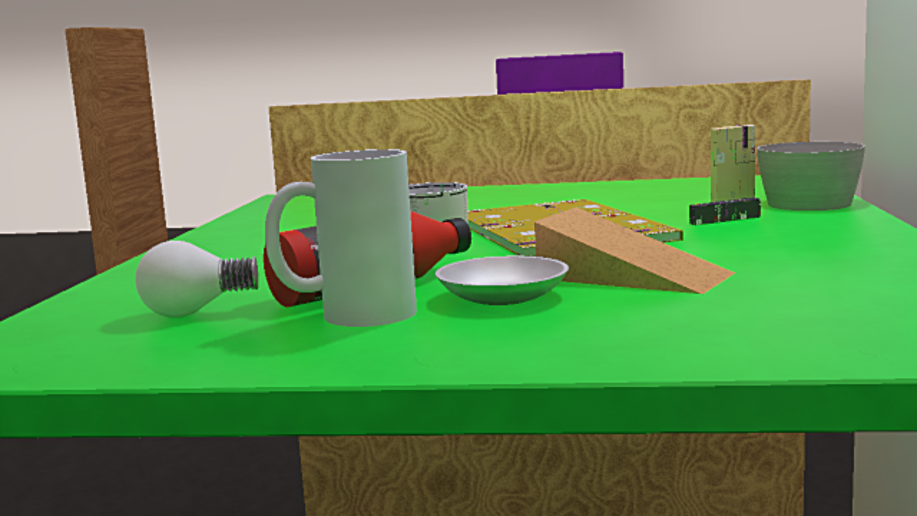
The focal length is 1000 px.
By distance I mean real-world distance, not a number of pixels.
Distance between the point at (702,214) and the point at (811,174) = 129 millimetres
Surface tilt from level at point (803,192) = 76°
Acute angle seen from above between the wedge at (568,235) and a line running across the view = 33°
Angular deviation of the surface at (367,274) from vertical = 0°
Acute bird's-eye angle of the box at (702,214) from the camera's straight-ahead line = 71°
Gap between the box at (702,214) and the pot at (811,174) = 43 millimetres
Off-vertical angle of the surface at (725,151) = 0°
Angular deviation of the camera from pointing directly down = 78°
